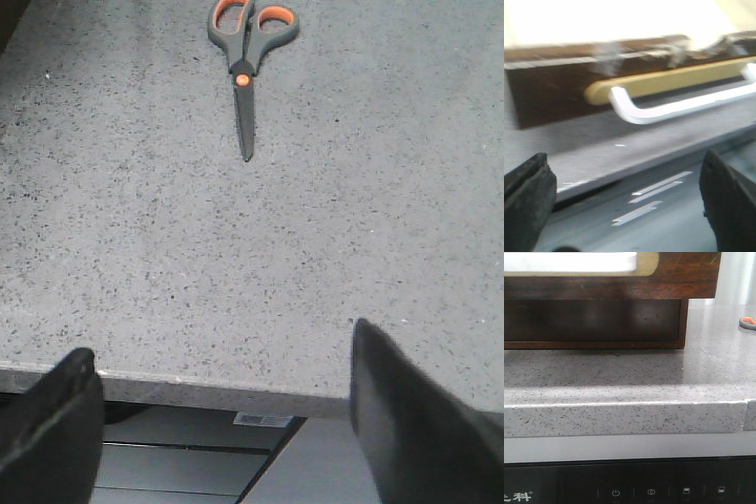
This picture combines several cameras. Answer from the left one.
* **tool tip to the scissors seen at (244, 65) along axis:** 336 mm
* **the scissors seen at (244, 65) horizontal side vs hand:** right
